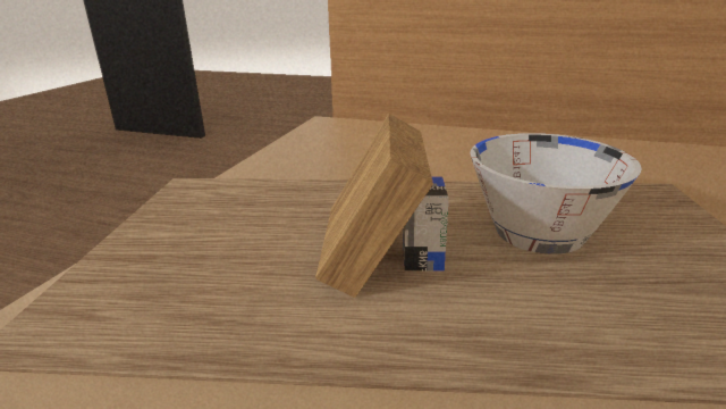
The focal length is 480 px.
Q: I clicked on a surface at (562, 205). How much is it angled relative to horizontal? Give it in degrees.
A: 69
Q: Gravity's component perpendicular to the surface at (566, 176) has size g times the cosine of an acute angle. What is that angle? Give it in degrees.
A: 68
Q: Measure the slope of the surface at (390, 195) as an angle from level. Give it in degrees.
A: 90
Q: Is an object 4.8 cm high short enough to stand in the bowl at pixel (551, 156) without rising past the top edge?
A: Yes.
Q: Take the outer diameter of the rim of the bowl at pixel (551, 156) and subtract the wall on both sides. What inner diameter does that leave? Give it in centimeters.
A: 12.4
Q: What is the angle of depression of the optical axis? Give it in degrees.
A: 25
